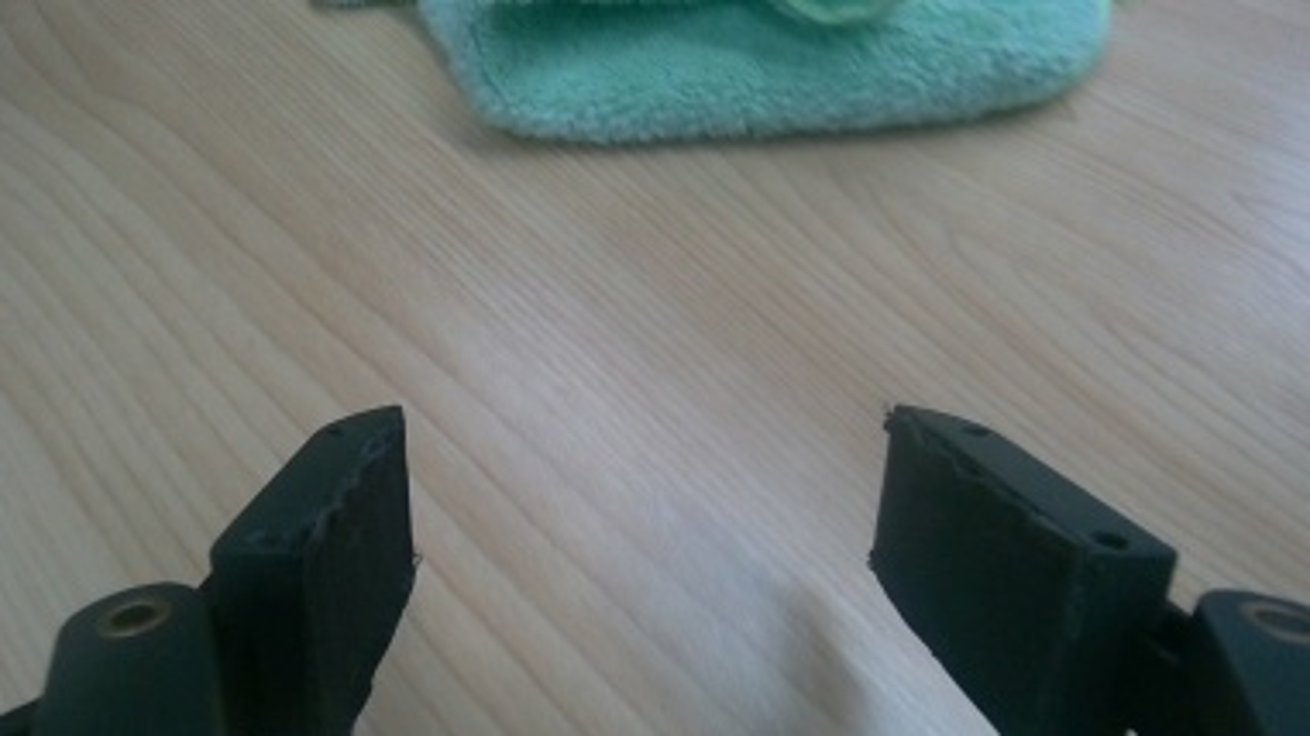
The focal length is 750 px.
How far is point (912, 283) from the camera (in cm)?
16.3
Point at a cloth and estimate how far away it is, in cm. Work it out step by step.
Pixel: (765, 63)
Edge pixels: (448, 72), (1088, 72)
Apparent size = 1088 − 448 = 640 px
Actual size ≈ 15.6 cm
Depth = focal length × actual size ÷ apparent size = 750 × 15.6 ÷ 640 = 18.3 cm
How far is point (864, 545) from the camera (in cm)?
13.7
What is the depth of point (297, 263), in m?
0.184
